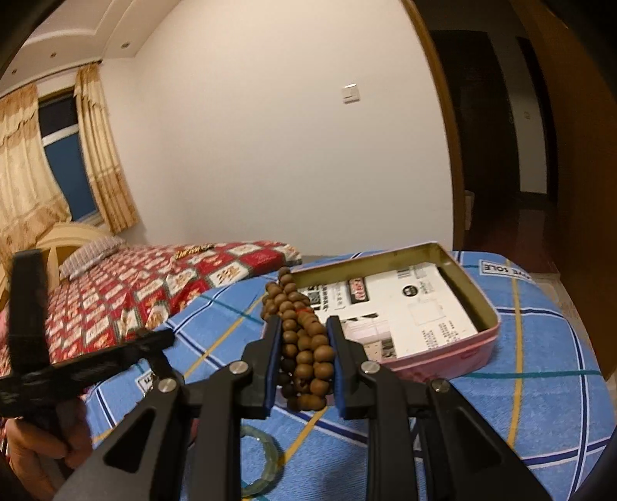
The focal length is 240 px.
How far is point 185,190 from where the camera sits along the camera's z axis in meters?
1.834

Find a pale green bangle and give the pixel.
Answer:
(262, 462)

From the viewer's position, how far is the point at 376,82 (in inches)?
36.30

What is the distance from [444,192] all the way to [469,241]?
28.28 inches

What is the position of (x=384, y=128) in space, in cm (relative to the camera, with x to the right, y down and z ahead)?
(38.0, -61.3, 102.5)

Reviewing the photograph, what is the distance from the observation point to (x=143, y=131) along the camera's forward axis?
1716mm

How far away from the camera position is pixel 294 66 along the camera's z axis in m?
1.027

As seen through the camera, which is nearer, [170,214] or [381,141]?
[381,141]

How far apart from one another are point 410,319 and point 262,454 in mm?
187

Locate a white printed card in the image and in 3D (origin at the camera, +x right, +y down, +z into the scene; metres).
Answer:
(405,308), at (0.105, 0.061, 0.235)

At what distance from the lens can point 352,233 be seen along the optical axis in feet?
4.541

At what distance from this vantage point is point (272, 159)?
4.502 ft

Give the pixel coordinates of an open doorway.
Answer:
(493, 134)

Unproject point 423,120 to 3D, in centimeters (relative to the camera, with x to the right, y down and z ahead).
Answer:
(55.5, -63.0, 91.8)

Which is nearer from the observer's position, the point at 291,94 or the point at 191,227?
the point at 291,94

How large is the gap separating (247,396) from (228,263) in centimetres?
47.4

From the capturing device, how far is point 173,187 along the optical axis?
1879 mm

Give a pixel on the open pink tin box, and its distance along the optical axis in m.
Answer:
[443,350], 0.133 m

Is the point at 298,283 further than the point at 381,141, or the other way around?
the point at 381,141

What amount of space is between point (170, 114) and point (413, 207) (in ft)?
6.437

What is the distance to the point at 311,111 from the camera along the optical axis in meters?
1.136

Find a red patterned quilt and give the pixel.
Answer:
(126, 292)
